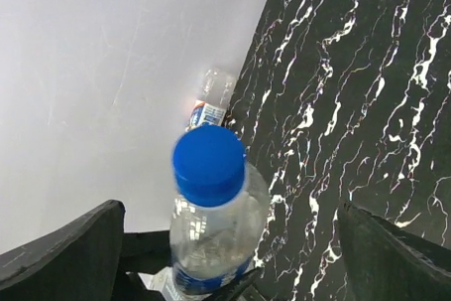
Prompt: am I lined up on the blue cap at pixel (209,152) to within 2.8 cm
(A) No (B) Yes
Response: (B) Yes

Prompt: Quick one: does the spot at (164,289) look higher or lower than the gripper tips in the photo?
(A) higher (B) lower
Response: (B) lower

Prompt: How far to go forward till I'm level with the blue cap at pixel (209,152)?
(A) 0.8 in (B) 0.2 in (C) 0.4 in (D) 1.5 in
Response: (A) 0.8 in

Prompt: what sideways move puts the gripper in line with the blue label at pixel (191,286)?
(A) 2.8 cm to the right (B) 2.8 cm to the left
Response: (B) 2.8 cm to the left

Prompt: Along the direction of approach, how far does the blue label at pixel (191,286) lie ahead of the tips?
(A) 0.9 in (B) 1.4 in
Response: (A) 0.9 in

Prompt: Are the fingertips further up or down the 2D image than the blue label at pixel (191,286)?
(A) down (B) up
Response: (B) up

